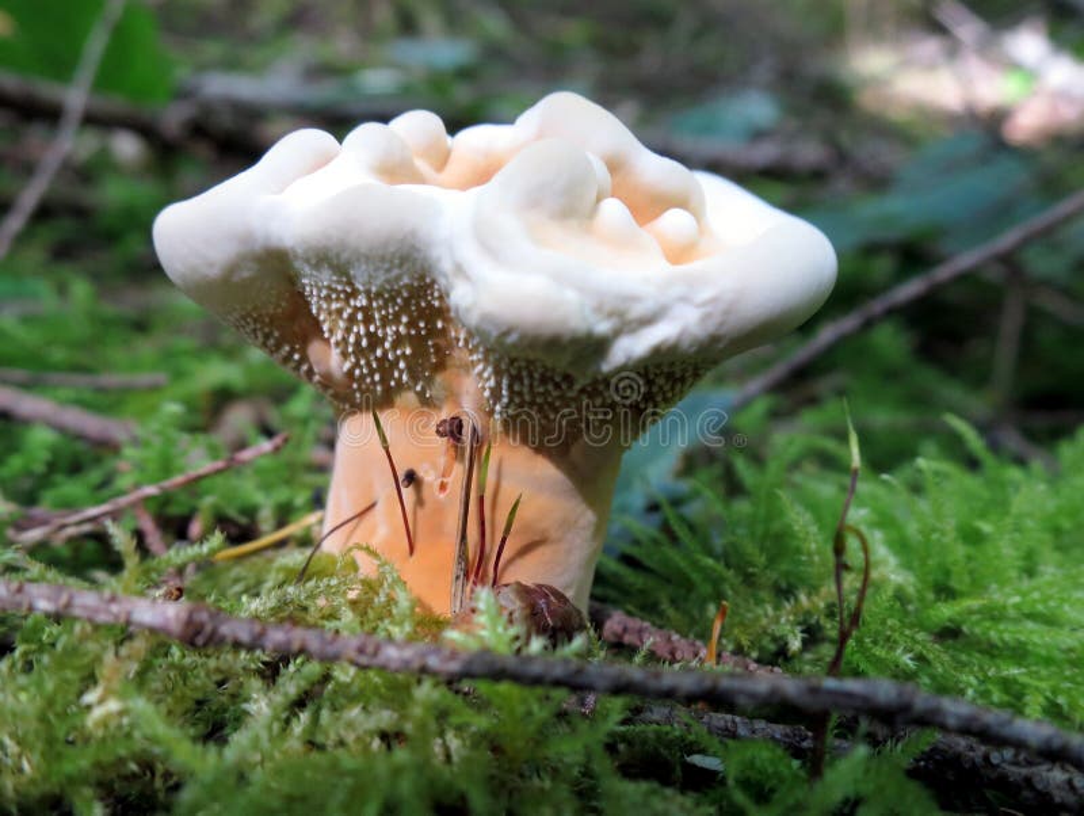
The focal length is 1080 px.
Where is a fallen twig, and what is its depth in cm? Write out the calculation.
Pixel: (147, 494)
Edges: (14, 542), (287, 437)
Size in pixels = sqrt((287 - 14)^2 + (542 - 437)^2) = 292 px
Actual size ≈ 3.7 cm
Distance from the camera = focal length * actual size / size in pixels = 1080 * 3.7 / 292 = 13.7 cm
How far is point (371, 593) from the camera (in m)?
0.114
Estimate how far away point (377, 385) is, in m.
0.116
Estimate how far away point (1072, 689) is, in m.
0.115
